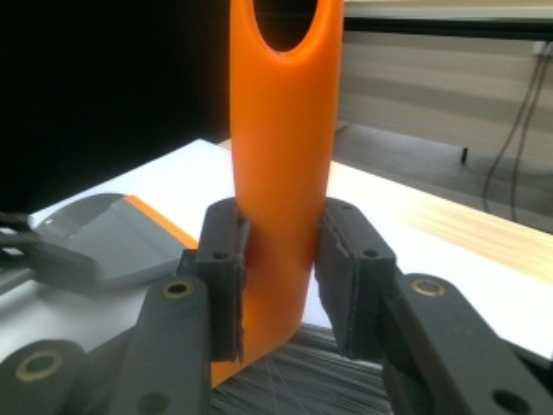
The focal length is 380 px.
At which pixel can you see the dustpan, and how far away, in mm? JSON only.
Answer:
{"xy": [111, 234], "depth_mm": 424}

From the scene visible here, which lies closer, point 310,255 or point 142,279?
point 310,255

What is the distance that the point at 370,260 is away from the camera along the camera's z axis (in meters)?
0.074

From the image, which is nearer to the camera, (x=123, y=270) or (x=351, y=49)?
(x=123, y=270)

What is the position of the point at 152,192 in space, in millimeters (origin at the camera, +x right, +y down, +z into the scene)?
(-169, -20, 501)

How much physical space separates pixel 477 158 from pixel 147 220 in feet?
5.713

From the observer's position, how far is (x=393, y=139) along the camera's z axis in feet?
6.637

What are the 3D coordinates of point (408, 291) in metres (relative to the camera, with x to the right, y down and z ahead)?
(0.024, 0.015, 0.070)

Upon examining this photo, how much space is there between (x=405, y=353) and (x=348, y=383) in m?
0.222

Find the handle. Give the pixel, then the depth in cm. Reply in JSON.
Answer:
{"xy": [280, 111], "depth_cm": 7.9}

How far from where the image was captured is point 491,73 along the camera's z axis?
124.1 centimetres

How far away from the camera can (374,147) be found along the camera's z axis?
1.965 meters

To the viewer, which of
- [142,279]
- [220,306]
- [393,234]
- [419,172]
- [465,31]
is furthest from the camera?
[419,172]

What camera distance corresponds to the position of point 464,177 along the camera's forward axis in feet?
5.493

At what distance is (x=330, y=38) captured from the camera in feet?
0.247

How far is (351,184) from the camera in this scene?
1.697ft

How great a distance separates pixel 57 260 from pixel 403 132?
1.504m

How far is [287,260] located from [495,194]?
1688 millimetres

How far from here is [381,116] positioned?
1.562 metres
